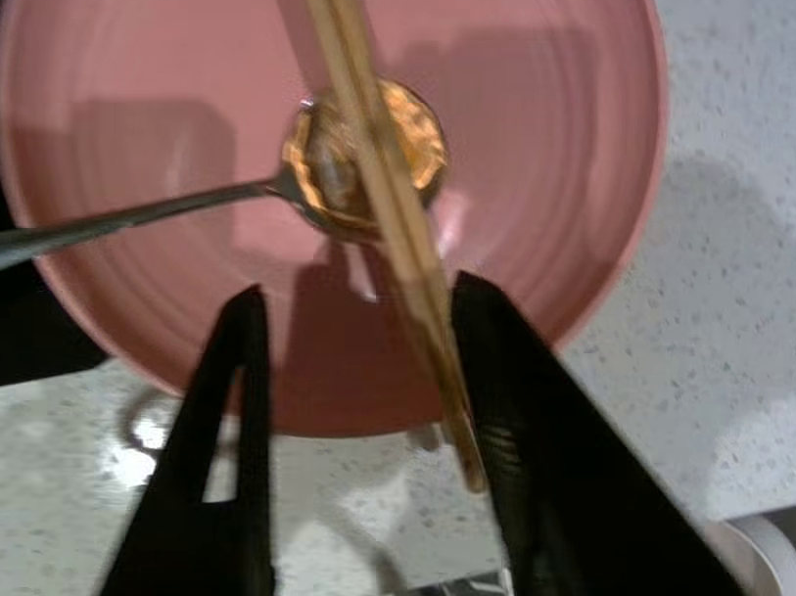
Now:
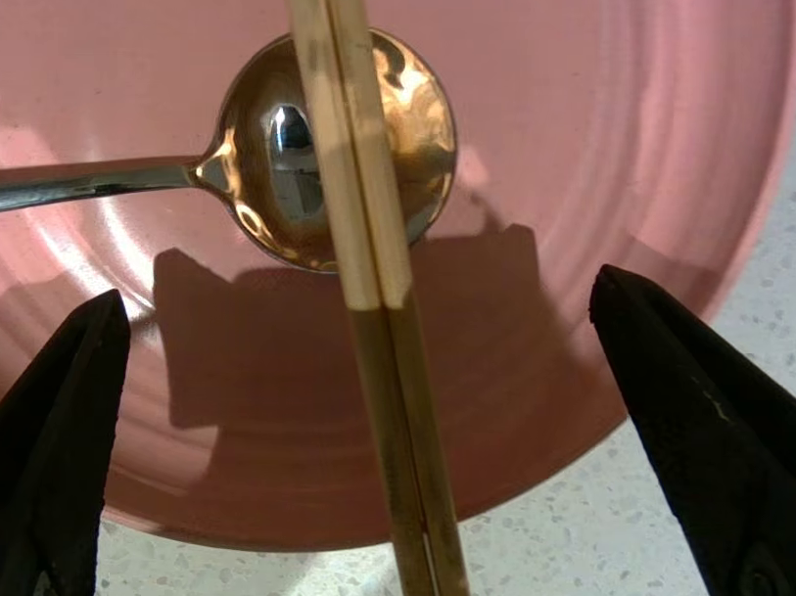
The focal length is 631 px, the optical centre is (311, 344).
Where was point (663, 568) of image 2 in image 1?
[671, 458]
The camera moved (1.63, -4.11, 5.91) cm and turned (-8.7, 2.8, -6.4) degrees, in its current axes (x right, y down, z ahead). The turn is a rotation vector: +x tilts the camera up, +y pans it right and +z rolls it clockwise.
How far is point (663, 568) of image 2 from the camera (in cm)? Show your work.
Match in image 1: (671, 458)
Lens distortion: small
Without the rotation = (671, 458) rotated by (8.7, -2.8, 6.4) degrees = (616, 395)
Parallax in y = 395 − 568 = -173 px
Pixels from centre = 395 − 344 = 51 px
Depth = (focal length × move down − pixels from centre × move ahead) / parallax = (631 × (-4.11) − 51 × 5.91) / (-173) = (-2593.41 − 301.41) / (-173) = -2894.82 / (-173) = 16.7 cm
